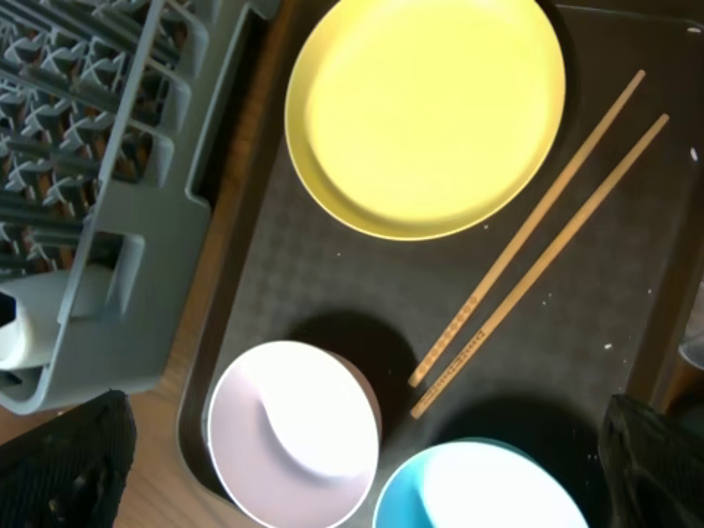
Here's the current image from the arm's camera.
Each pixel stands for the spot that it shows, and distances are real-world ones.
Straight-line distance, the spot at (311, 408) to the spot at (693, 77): 320mm.
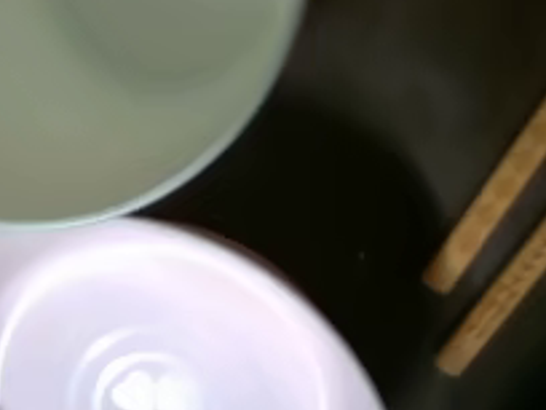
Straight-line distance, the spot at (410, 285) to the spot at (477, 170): 31mm.
